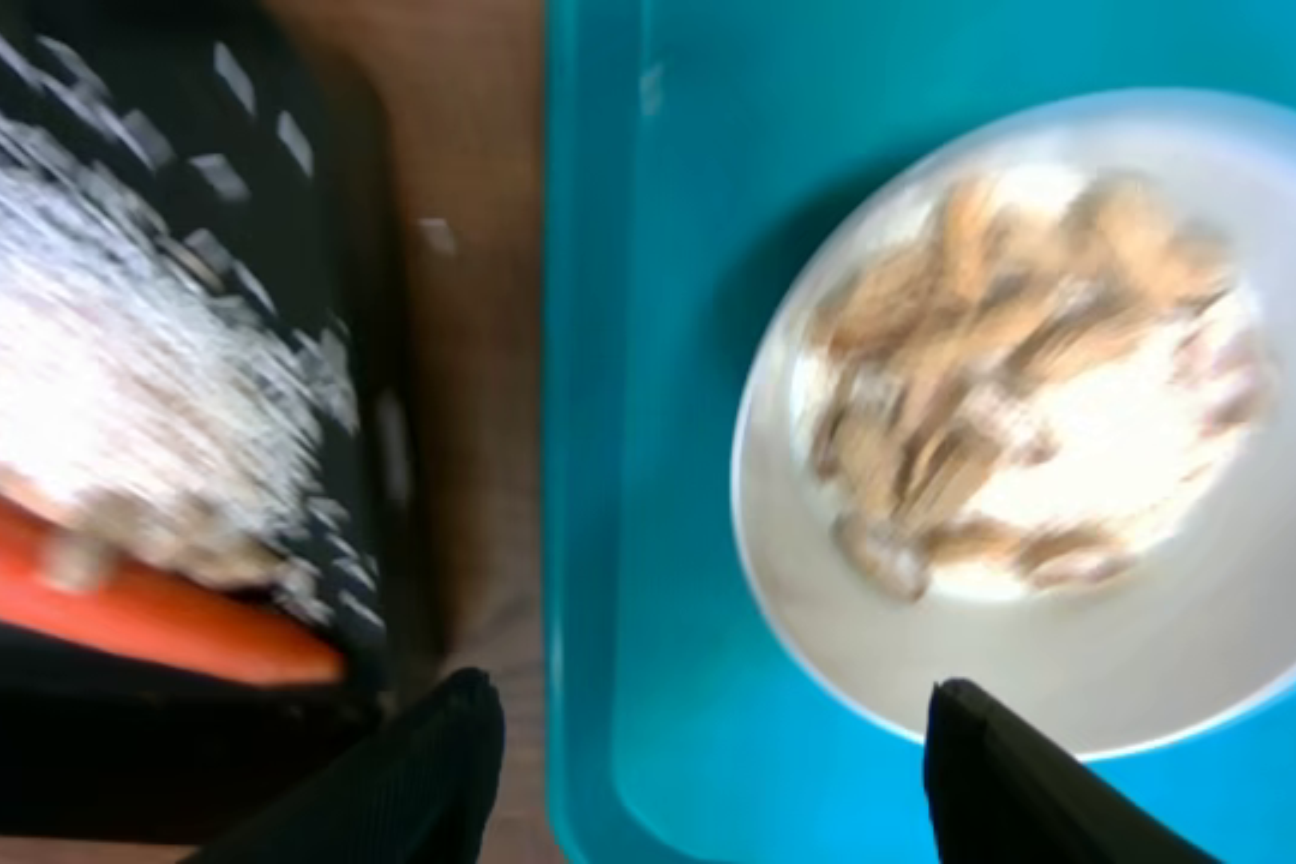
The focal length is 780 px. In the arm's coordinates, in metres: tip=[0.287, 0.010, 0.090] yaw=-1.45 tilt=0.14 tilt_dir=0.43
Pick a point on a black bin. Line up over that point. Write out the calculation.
Black bin: pixel (164, 673)
Spot straight below the gripper: (729, 455)
Gap right in the picture ≈ -0.152 m
Gap up in the picture ≈ -0.067 m
Picture right, in the arm's axes = (cos(yaw), sin(yaw)) = (cos(-1.45), sin(-1.45)) = (0.121, -0.993)
Picture up, in the arm's axes = (-sin(yaw), cos(yaw)) = (0.993, 0.121)
Move = gap right × picture right + gap up × picture up = -0.152 × (0.121, -0.993) + (-0.067) × (0.993, 0.121) = (-0.085, 0.143) m
Goal = tip + move = (0.287, 0.010) + (-0.085, 0.143) = (0.202, 0.153) m
Length of the move = √((-0.085)² + 0.143²) = 0.166 m
Lined up before moving (within 0.02 m)? 0.166 ≥ 0.02, so no
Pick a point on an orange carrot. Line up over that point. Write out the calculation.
Orange carrot: pixel (140, 596)
Spot straight below the gripper: (729, 455)
Gap right in the picture ≈ -0.141 m
Gap up in the picture ≈ -0.035 m
Picture right, in the arm's axes = (cos(yaw), sin(yaw)) = (cos(-1.45), sin(-1.45)) = (0.121, -0.993)
Picture up, in the arm's axes = (-sin(yaw), cos(yaw)) = (0.993, 0.121)
Move = gap right × picture right + gap up × picture up = -0.141 × (0.121, -0.993) + (-0.035) × (0.993, 0.121) = (-0.052, 0.136) m
Goal = tip + move = (0.287, 0.010) + (-0.052, 0.136) = (0.235, 0.146) m
Length of the move = √((-0.052)² + 0.136²) = 0.146 m
Lined up before moving (within 0.02 m)? 0.146 ≥ 0.02, so no
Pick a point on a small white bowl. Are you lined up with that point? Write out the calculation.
Small white bowl: pixel (1074, 409)
Spot straight below the gripper: (729, 455)
Gap right in the picture ≈ 0.072 m
Gap up in the picture ≈ 0.017 m
Picture right, in the arm's axes = (cos(yaw), sin(yaw)) = (cos(-1.45), sin(-1.45)) = (0.121, -0.993)
Picture up, in the arm's axes = (-sin(yaw), cos(yaw)) = (0.993, 0.121)
Move = gap right × picture right + gap up × picture up = 0.072 × (0.121, -0.993) + 0.017 × (0.993, 0.121) = (0.026, -0.069) m
Goal = tip + move = (0.287, 0.010) + (0.026, -0.069) = (0.313, -0.059) m
Length of the move = √(0.026² + (-0.069)²) = 0.074 m
Lined up (within 0.02 m)? 0.074 ≥ 0.02, so no
